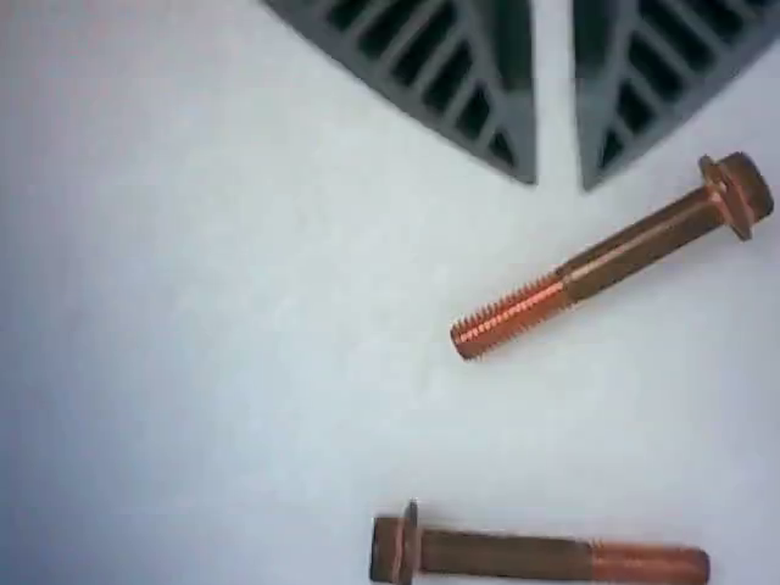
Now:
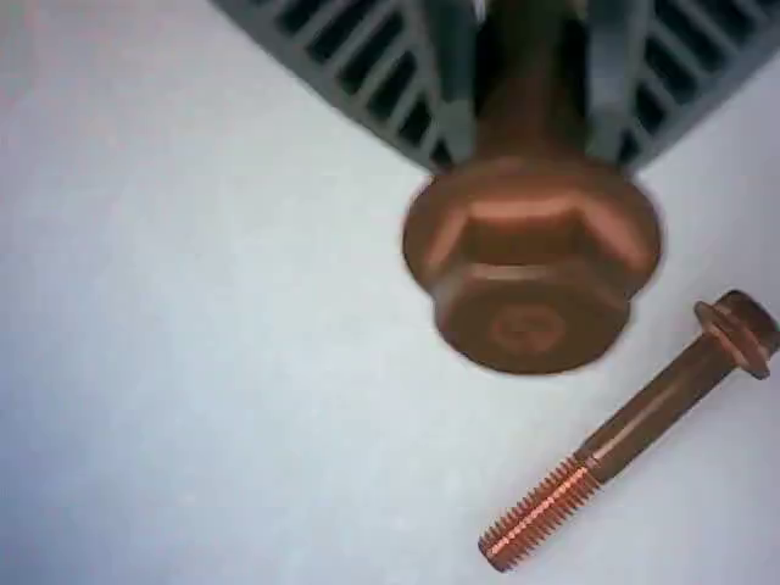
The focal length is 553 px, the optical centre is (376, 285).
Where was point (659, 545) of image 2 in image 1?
out of view
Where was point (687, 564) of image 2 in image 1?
out of view
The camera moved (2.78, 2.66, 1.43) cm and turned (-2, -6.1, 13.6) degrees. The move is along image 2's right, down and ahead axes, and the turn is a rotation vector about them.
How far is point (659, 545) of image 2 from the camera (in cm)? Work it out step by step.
Match in image 1: out of view, so can't triangulate
Estimated depth ≈ 23.6 cm
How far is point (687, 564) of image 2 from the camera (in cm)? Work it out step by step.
Match in image 1: out of view, so can't triangulate
Estimated depth ≈ 23.5 cm
